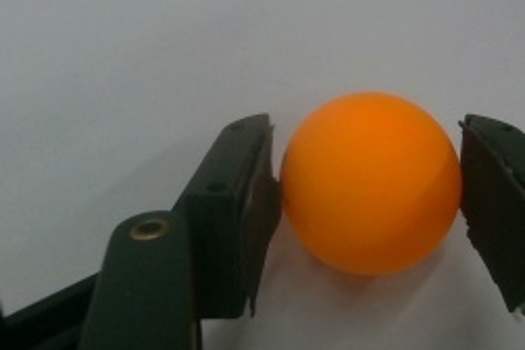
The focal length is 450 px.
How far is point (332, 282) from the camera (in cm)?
10.8
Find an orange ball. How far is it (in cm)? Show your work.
Pixel: (371, 176)
Edge pixels: (371, 92), (371, 273)
Apparent span = 273 - 92 = 181 px
Real span ≈ 3.4 cm
Distance from the camera = focal length * real span / apparent span = 450 * 3.4 / 181 = 8.5 cm
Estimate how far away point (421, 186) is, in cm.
8.0
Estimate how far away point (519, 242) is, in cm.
7.0
